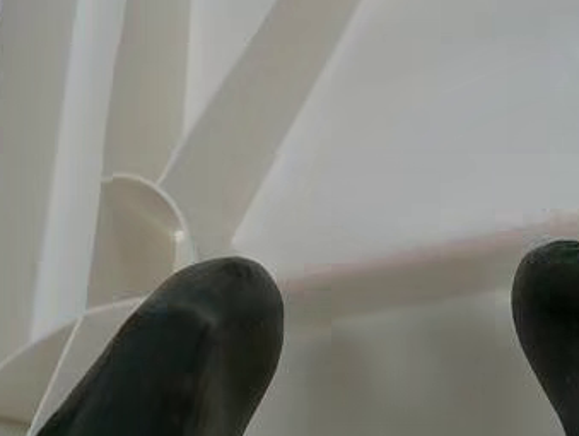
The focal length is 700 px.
Query: Is pixel <183, 416> nearer the camera than pixel <530, 313>, or is it the reverse?
A. pixel <530, 313>
B. pixel <183, 416>
Result: B
Query: Which one is more distant from the lens: pixel <204, 377> or pixel <311, 110>?
A. pixel <311, 110>
B. pixel <204, 377>
Result: A
Query: Which is closest to the camera between pixel <188, 330> and pixel <64, 253>?
A. pixel <64, 253>
B. pixel <188, 330>
Result: B
Query: From this vantage point, how far off is pixel <274, 183>?
A. 2.0 inches
B. 7.1 inches
C. 3.7 inches
D. 13.6 inches
Result: B
Query: Please estimate how far pixel <188, 330> lies from pixel <274, 183>.
A. 4.3 inches
B. 3.1 inches
Result: A
Query: Measure the straight-line distance from pixel <204, 377> to pixel <530, 313>.
A. 1.9 inches
B. 0.9 inches
Result: A
Query: Pixel <64, 253> to pixel <183, 416>, how far?
A. 2.9 inches
B. 1.7 inches
C. 5.0 inches
D. 8.6 inches
Result: C
